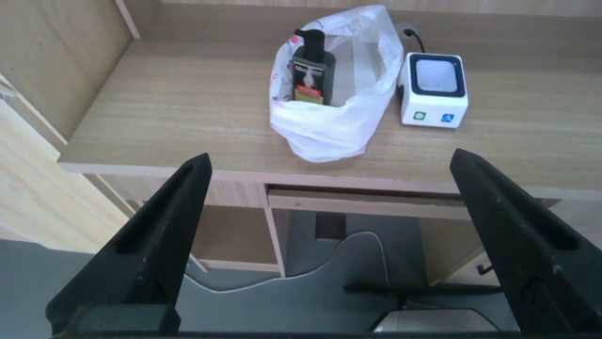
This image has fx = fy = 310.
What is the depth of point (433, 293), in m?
1.07
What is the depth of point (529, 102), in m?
0.57
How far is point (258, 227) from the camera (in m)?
1.08
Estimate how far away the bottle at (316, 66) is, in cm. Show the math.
Real size ≈ 6.5 cm
Endpoints: (293, 65), (334, 68)
Size in the image = √((334 - 293)² + (68 - 65)²) = 41 px
Depth = focal length × real size / size in the image = 310 × 6.5 / 41 = 49.1 cm
